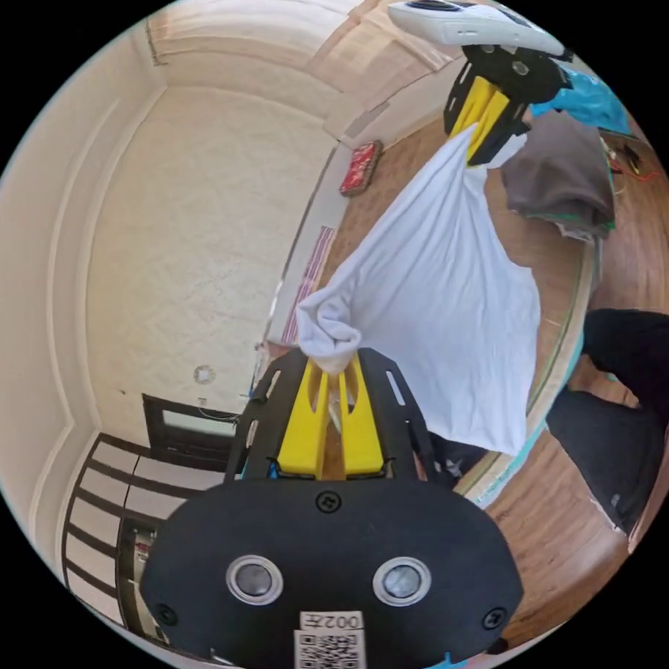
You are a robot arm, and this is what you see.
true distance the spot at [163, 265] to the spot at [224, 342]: 1.04 metres
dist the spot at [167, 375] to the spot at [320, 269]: 2.12 metres
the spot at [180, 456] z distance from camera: 2.03 metres
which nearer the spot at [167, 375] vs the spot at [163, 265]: The spot at [163, 265]
